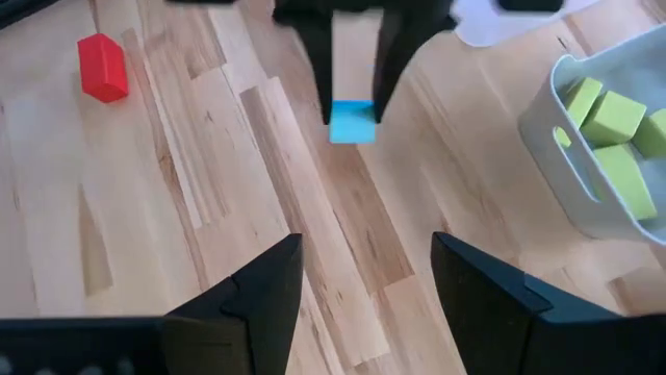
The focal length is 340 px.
If this photo were flipped top to bottom, would the red block at (100, 52) appear to the right or left of the teal block at (352, 126)?
A: right B: left
Answer: B
To wedge a folded napkin into the gap between the yellow-green rectangular block at (616, 159) and the teal block at (352, 126), which side of the teal block at (352, 126) should it go against, from the camera's view: left or right?
A: right B: left
Answer: A
If a curtain were drawn across the photo starting from the right edge, would the red block at (100, 52) be hidden before the centre is?
A: yes B: no
Answer: B
If a gradient fades the image to black at its bottom edge, which of the red block at (100, 52) or the yellow-green rectangular block at (616, 159) would be dimmed more?
A: the red block B: the yellow-green rectangular block
Answer: B
